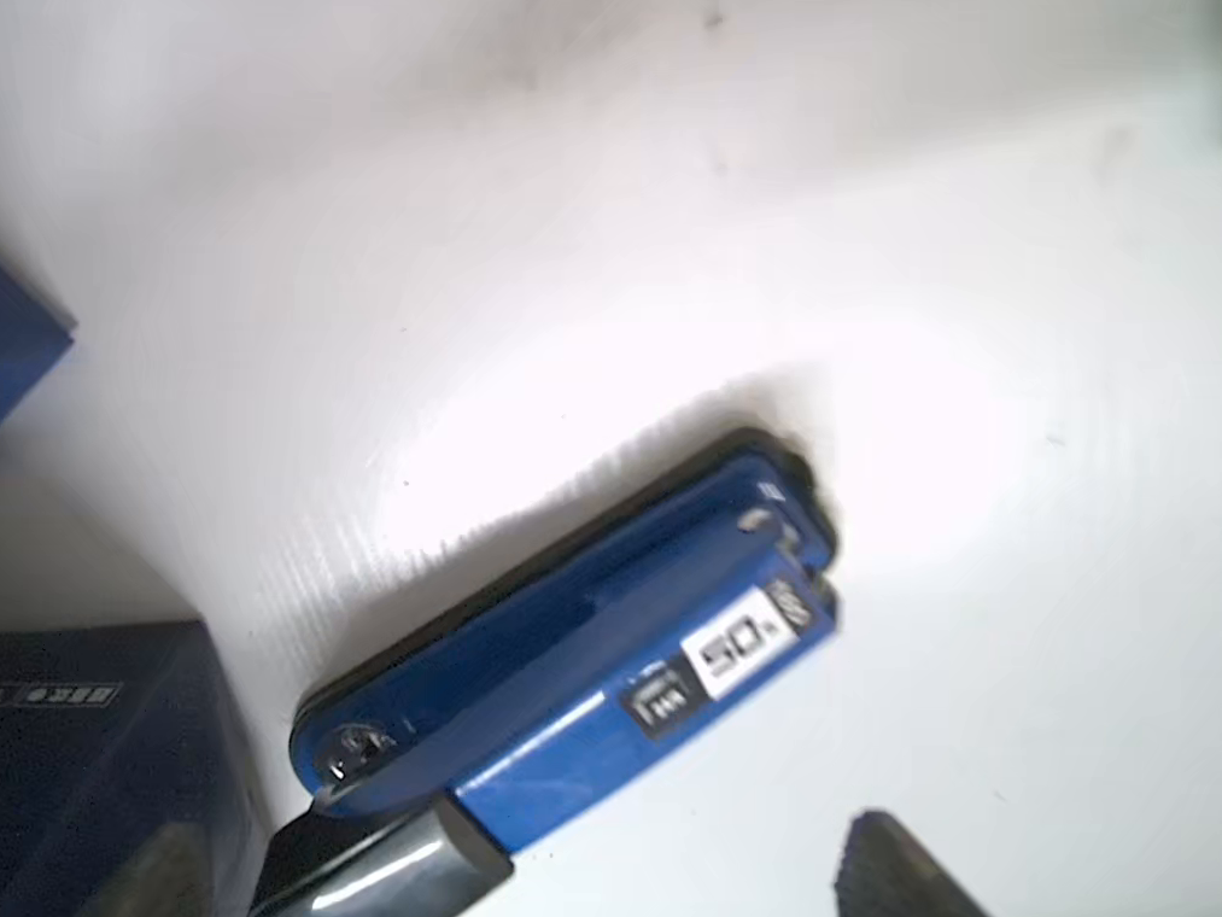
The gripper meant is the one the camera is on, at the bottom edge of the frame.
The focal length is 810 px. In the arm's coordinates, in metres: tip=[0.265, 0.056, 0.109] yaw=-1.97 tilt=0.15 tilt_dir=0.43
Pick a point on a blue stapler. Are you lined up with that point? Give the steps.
Blue stapler: at (498, 722)
Going straight down, the gripper lands at: (557, 483)
Error right in the picture ≈ -0.010 m
Error up in the picture ≈ -0.038 m
Picture right, in the arm's axes = (cos(yaw), sin(yaw)) = (cos(-1.97), sin(-1.97)) = (-0.389, -0.921)
Picture up, in the arm's axes = (-sin(yaw), cos(yaw)) = (0.921, -0.389)
Move = error right · picture right + error up · picture up = -0.010 · (-0.389, -0.921) + (-0.038) · (0.921, -0.389) = (-0.031, 0.024) m
Goal = tip + move = (0.265, 0.056) + (-0.031, 0.024) = (0.234, 0.080) m
Distance to move = √((-0.031)² + 0.024²) = 0.039 m
Lined up (within 0.02 m)? 0.039 ≥ 0.02, so no
